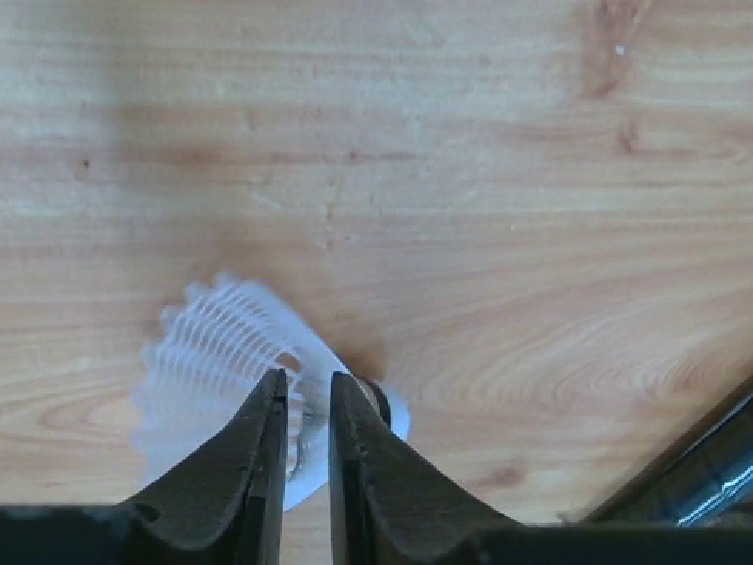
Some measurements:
How long is a straight line from the fingertips to the feathery white shuttlecock?
[A] 46 millimeters [B] 94 millimeters [C] 193 millimeters [D] 23 millimeters
=> A
